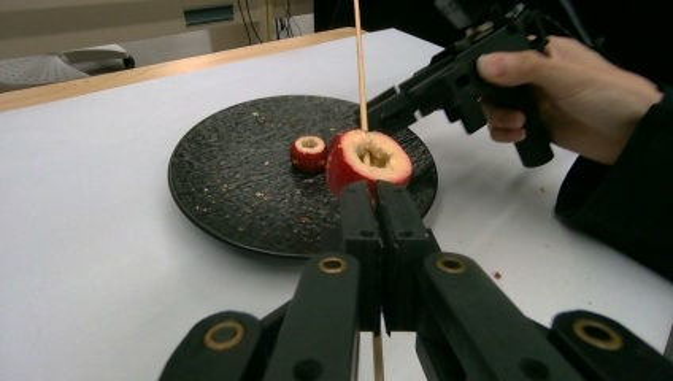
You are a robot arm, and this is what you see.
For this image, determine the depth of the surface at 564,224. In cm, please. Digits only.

27.3

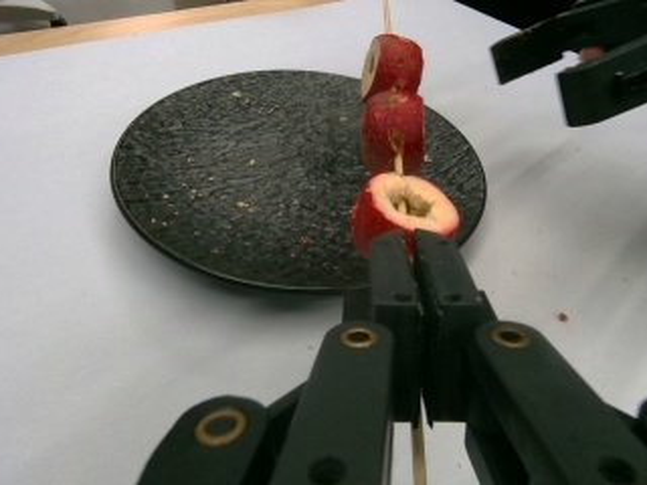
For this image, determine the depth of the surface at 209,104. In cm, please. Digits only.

29.5

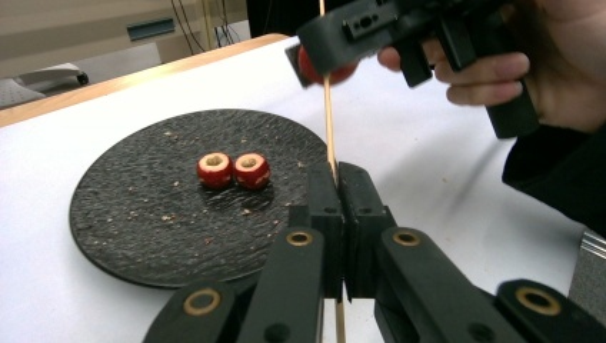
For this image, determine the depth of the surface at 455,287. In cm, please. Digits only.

5.5

